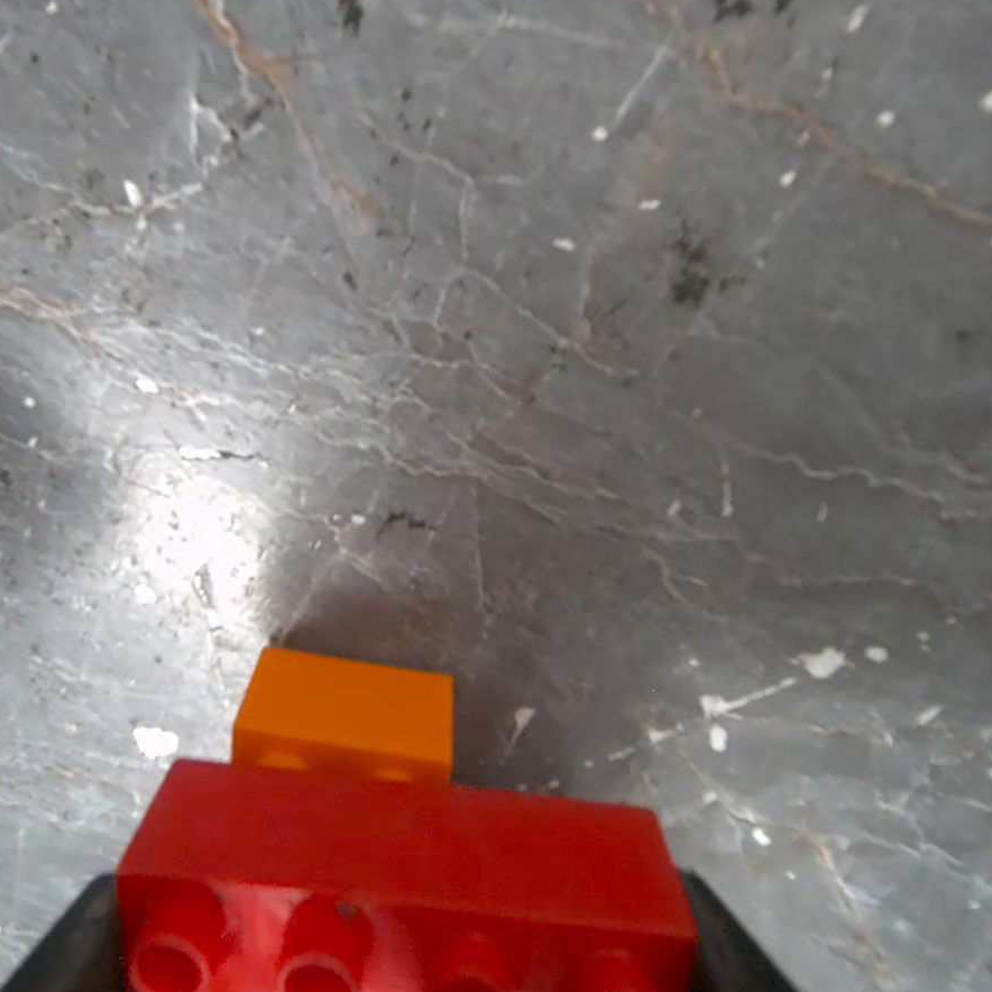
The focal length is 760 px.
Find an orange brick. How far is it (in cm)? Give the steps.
Pixel: (345, 716)
Edge pixels: (242, 705), (452, 727)
Size in the image = sqrt((452 - 242)^2 + (727 - 705)^2) = 211 px
Real size: about 3.1 cm
Depth = focal length * real size / size in the image = 760 * 3.1 / 211 = 11.2 cm
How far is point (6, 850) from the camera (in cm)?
14.5
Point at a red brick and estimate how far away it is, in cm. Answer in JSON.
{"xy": [402, 949], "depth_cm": 8.3}
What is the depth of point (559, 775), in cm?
13.0
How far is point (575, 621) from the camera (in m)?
0.12
